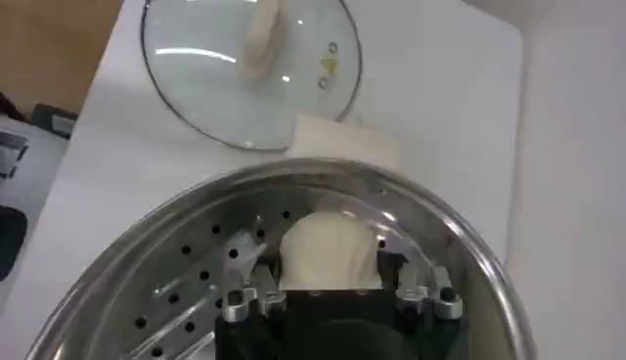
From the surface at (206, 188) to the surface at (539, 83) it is 551 millimeters.
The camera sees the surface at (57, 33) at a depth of 1048 millimeters.
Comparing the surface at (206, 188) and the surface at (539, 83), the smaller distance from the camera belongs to the surface at (206, 188).
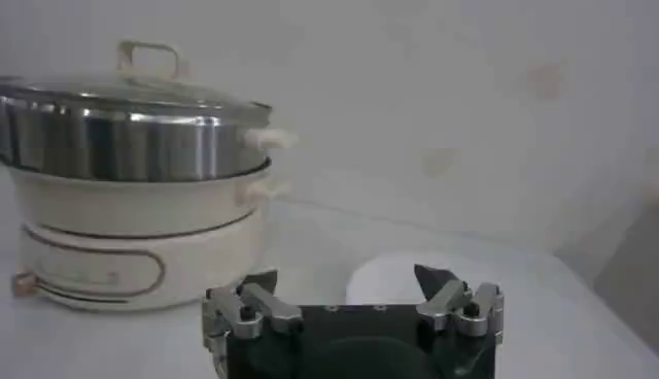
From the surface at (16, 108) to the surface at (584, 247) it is 871 millimeters.
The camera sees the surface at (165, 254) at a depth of 341 millimeters.
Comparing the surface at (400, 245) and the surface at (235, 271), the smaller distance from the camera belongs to the surface at (235, 271).
